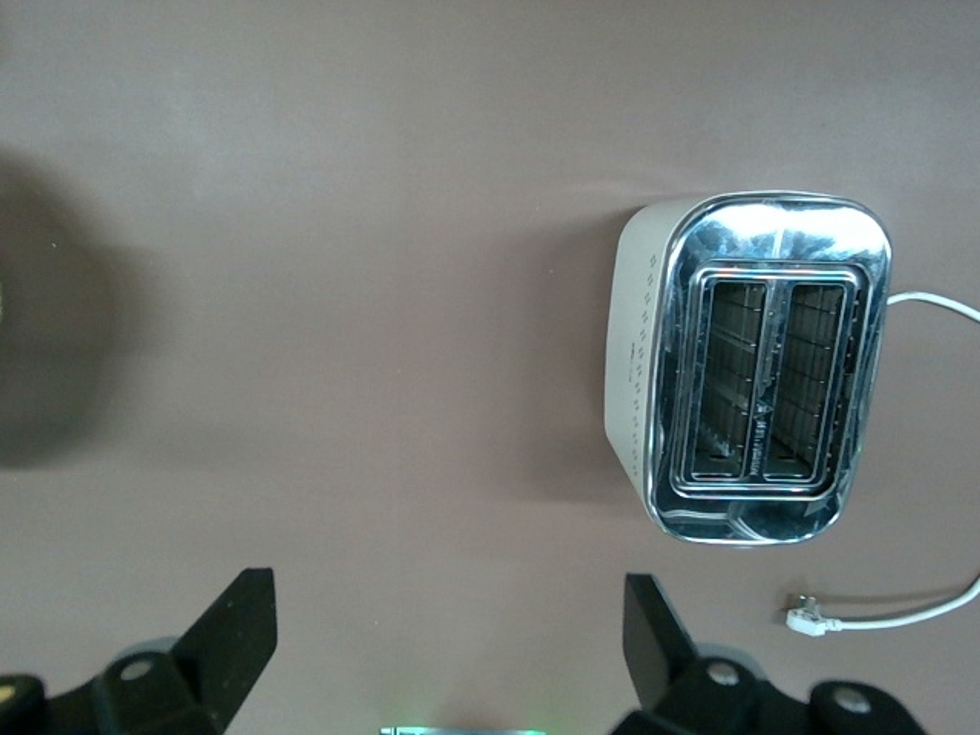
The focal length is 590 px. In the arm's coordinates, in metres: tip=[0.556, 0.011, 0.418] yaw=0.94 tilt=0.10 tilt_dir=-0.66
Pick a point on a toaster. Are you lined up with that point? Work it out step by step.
Toaster: at (746, 307)
Where the gripper would land: (479, 338)
Error right in the picture ≈ 0.184 m
Error up in the picture ≈ 0.048 m
Picture right, in the arm's axes = (cos(yaw), sin(yaw)) = (cos(0.94), sin(0.94)) = (0.590, 0.808)
Picture up, in the arm's axes = (-sin(yaw), cos(yaw)) = (-0.808, 0.590)
Move = error right * picture right + error up * picture up = 0.184 * (0.590, 0.808) + 0.048 * (-0.808, 0.590) = (0.070, 0.177) m
Target = tip + move = (0.556, 0.011) + (0.070, 0.177) = (0.626, 0.188) m
Distance to move = sqrt(0.070^2 + 0.177^2) = 0.190 m
Lined up (within 0.02 m)? 0.190 >= 0.02, so no
